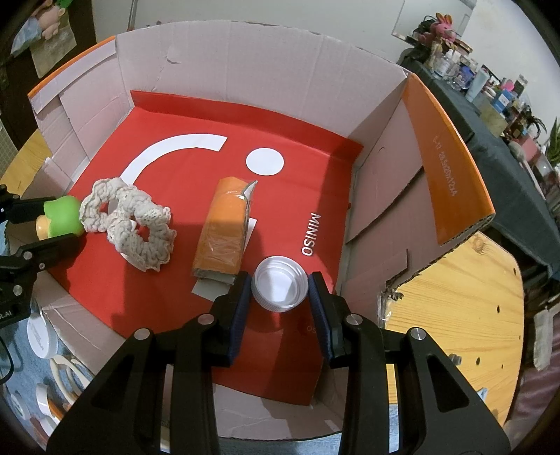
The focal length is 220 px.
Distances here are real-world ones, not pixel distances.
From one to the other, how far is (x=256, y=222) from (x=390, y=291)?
98 millimetres

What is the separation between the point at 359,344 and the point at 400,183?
0.086 m

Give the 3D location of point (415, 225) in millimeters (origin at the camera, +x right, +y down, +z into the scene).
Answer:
(61, 1, 81)

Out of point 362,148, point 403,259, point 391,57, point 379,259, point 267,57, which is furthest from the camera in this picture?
point 391,57

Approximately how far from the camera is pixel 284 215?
157 millimetres

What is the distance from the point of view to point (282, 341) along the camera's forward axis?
0.363 feet

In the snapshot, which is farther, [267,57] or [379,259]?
[267,57]

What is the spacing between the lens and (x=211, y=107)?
0.179 meters

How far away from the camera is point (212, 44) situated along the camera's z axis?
0.409 feet

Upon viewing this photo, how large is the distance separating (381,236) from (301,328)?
0.232 ft

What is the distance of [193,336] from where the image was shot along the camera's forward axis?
0.065 meters

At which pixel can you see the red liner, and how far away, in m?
[209,116], 0.187 m

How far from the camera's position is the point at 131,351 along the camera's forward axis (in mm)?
52

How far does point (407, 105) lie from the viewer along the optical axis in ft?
0.352

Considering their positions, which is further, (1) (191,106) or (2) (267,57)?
(1) (191,106)

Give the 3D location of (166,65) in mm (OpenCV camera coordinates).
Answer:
(-106, -149, 144)

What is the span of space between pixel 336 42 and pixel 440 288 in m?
0.223

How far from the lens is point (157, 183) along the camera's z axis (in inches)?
6.01
